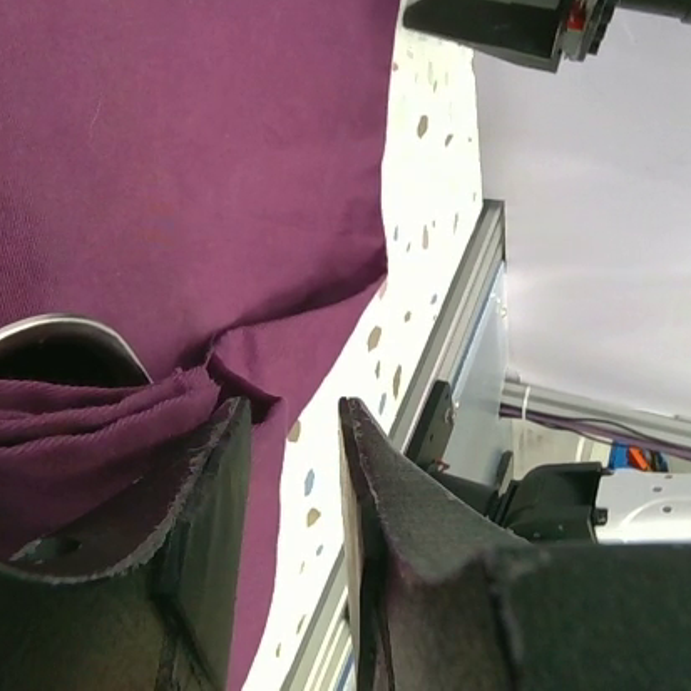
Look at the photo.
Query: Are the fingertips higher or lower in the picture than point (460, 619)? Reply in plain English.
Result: In the picture, the fingertips appear higher than point (460, 619).
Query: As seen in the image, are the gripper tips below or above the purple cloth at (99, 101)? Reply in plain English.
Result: In the image, the gripper tips are below the purple cloth at (99, 101).
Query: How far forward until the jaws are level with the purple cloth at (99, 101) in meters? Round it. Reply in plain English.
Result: 0.07 meters or so.
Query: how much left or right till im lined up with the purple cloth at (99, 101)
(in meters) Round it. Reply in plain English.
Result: About 0.05 meters left.
